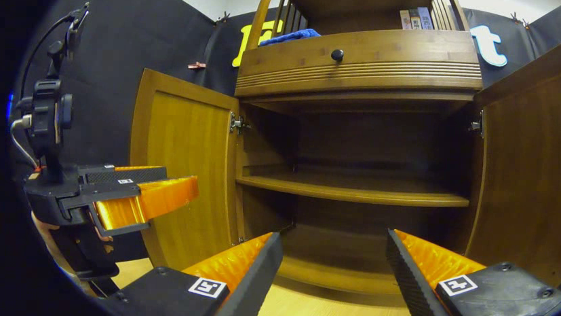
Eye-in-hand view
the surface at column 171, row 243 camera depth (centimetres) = 38
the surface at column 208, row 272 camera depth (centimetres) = 10
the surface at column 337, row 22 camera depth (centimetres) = 75
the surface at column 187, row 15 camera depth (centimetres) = 91
